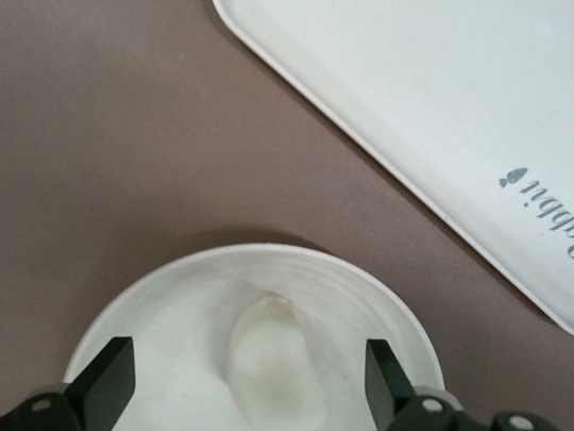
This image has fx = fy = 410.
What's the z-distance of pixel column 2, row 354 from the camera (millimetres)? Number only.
209

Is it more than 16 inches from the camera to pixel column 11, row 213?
no

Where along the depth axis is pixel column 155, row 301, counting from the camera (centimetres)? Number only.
20.4

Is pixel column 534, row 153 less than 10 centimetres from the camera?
no

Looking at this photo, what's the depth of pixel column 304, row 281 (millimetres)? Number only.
211

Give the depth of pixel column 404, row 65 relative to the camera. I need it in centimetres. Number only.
20.7

